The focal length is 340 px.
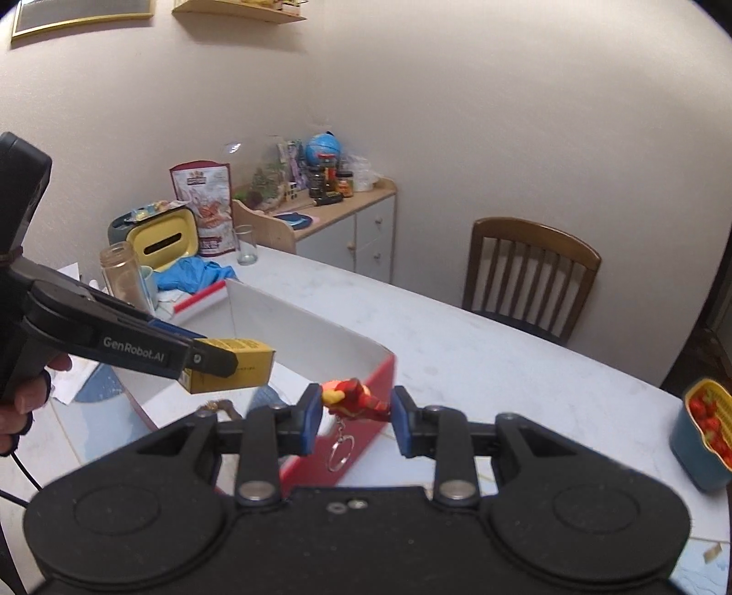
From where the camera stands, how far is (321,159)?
3.727 feet

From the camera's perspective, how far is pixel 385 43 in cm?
94.1

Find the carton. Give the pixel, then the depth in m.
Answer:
[243, 366], 0.237 m

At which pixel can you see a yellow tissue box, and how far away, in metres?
(160, 240), 0.642 metres

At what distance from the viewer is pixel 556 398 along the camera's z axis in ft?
1.385

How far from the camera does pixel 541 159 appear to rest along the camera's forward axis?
90.7 centimetres

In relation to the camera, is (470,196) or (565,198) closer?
(565,198)

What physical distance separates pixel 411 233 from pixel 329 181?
392mm

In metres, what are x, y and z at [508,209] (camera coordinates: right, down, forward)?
(0.511, -0.357, 1.052)

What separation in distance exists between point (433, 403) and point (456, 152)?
945mm

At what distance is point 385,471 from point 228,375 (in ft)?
0.698

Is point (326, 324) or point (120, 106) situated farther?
point (120, 106)

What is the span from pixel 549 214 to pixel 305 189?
2.883ft

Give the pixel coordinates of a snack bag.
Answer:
(206,206)

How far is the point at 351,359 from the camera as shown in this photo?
383 mm

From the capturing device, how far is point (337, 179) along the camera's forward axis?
1.082 m

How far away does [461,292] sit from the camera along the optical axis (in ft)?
4.271

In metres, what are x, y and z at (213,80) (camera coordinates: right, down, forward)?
(-0.421, -0.673, 0.746)

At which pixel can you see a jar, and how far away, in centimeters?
(124, 270), 40.6 centimeters

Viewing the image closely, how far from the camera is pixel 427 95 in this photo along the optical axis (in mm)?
984

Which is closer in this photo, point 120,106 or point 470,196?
point 120,106
